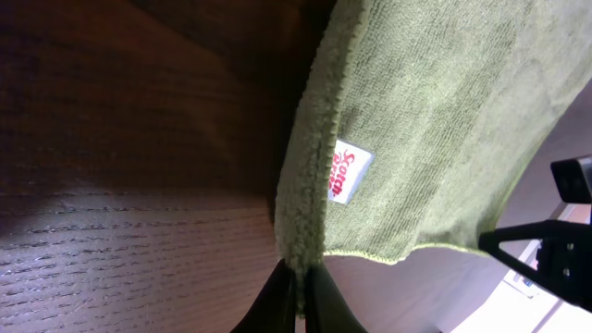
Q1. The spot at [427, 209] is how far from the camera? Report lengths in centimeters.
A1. 18.1 cm.

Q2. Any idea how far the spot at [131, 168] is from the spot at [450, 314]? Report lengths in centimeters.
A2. 63.1 cm.

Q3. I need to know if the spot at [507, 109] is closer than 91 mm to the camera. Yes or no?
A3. No.

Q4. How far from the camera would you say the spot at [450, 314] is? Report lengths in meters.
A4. 0.548 m.

